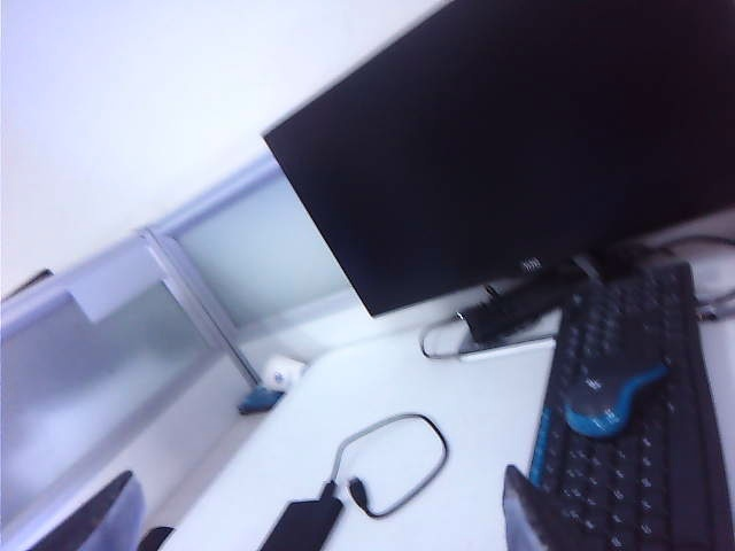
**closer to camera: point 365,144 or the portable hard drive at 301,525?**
portable hard drive at 301,525

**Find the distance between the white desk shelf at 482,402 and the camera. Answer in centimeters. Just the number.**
61

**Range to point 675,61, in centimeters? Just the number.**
48

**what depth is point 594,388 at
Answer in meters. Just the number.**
0.44

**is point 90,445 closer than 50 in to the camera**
Yes

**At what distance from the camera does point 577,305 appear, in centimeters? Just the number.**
63

